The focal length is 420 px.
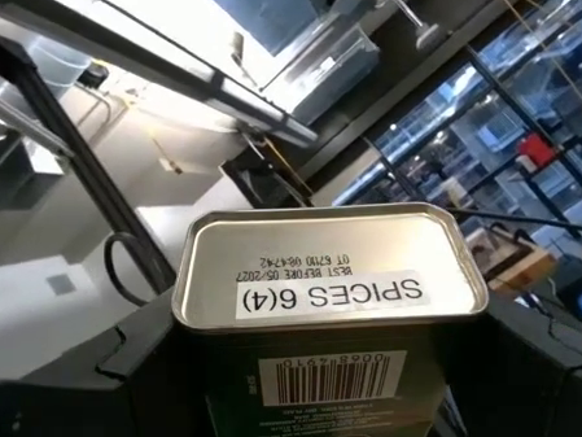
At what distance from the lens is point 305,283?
0.08m

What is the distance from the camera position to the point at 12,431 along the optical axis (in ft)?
0.12

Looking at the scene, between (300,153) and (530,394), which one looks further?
(300,153)

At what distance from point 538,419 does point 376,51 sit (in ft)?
13.38

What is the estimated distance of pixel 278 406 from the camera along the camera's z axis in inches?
3.51

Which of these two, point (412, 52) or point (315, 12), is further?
point (412, 52)

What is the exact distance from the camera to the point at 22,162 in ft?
7.93

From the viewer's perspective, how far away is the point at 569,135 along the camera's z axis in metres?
3.66

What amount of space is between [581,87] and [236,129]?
3.07m

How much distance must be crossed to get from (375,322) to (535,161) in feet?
13.70

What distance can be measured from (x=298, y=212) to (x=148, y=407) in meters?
0.05

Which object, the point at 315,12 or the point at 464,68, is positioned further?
the point at 464,68

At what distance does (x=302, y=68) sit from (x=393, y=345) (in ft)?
12.50

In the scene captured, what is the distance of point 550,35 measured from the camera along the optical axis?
3.74 meters

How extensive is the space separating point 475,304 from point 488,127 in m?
4.19

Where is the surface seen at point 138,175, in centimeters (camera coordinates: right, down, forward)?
(-121.2, -33.9, 333.9)

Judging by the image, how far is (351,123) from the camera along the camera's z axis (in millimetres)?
4044

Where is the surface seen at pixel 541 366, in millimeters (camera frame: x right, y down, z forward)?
(38, 23, 64)

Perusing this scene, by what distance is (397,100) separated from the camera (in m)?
3.95

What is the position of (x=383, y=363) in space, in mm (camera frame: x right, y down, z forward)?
(18, 28, 83)

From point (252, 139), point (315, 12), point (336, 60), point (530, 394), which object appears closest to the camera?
point (530, 394)

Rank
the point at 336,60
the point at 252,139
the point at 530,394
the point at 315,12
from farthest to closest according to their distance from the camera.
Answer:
the point at 252,139 > the point at 336,60 > the point at 315,12 > the point at 530,394

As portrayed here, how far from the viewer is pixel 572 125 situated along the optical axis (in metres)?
3.66
